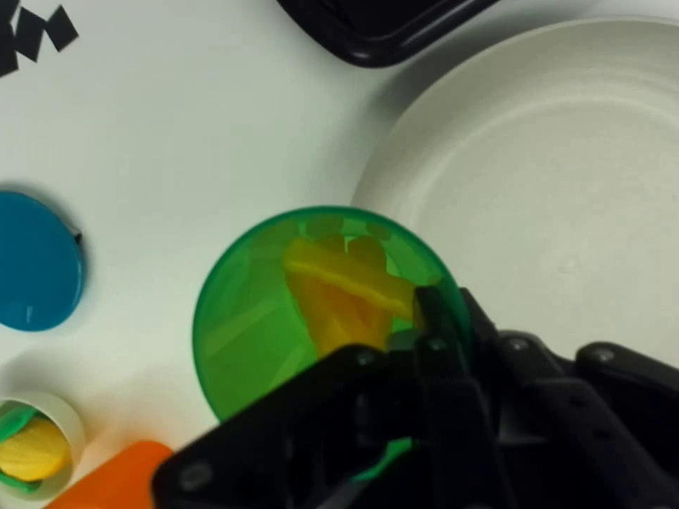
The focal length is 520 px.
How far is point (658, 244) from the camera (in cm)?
28.7
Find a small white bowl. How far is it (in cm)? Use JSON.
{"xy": [68, 425], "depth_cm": 36.0}
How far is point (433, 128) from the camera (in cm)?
27.9
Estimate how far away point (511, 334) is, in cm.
13.2
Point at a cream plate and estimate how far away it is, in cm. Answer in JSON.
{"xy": [571, 175], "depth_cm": 28.4}
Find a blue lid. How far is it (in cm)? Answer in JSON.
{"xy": [18, 261], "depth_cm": 34.8}
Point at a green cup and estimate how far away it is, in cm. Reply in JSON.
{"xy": [237, 333], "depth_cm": 18.3}
